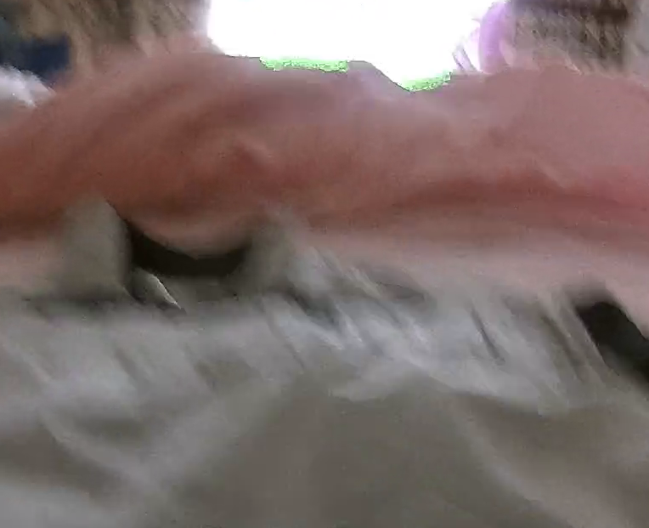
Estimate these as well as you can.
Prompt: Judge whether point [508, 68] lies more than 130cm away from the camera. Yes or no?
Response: No.

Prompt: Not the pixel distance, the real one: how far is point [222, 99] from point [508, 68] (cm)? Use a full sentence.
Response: The actual distance between point [222, 99] and point [508, 68] is close to 37.3cm.

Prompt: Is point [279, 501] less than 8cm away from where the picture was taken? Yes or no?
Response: No.

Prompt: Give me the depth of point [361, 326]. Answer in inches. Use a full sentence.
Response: Point [361, 326] is at a depth of 11.1in.

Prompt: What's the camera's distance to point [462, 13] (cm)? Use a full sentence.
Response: Relative to the camera, point [462, 13] sits at a depth of 278.1cm.

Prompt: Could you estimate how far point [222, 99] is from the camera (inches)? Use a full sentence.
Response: The camera sees point [222, 99] at a depth of 25.2in.

